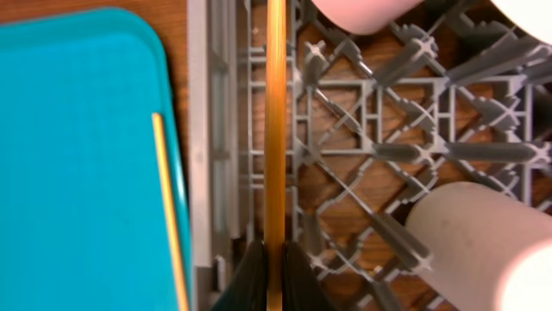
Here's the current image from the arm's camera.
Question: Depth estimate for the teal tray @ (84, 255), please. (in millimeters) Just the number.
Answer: 248

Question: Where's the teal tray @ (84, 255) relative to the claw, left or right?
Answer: left

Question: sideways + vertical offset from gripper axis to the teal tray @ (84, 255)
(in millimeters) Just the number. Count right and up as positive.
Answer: [-170, -114]

